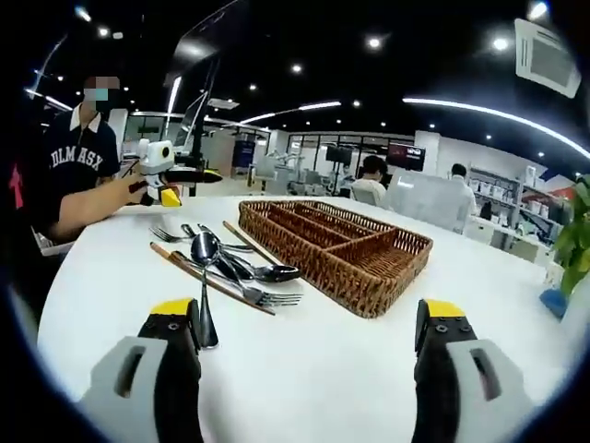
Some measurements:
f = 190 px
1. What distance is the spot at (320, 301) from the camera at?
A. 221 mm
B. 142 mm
A.
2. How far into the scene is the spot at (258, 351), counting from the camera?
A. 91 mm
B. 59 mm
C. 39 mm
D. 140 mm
D.
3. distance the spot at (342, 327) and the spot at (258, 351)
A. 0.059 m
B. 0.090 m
B.
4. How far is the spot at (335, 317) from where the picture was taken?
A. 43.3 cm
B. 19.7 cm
B.
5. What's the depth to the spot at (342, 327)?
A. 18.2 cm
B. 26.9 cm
A.
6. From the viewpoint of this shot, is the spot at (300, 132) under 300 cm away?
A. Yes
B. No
B.
